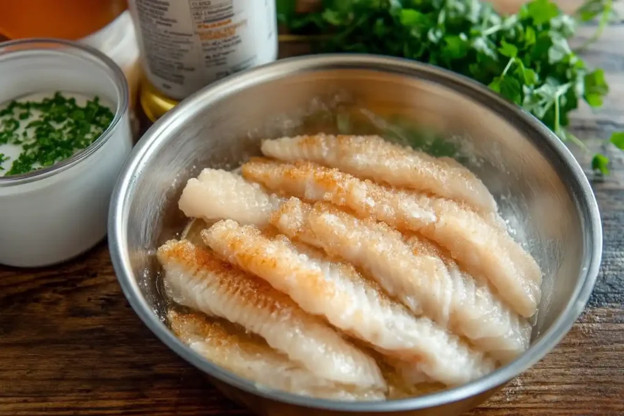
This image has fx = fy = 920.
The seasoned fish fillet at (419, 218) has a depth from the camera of 0.39 meters.
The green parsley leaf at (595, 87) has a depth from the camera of 0.47 meters.
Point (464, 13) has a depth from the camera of 0.47 meters.
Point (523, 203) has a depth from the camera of 0.43 meters.
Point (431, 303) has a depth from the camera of 0.37 meters.
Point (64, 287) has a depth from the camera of 0.42 meters.
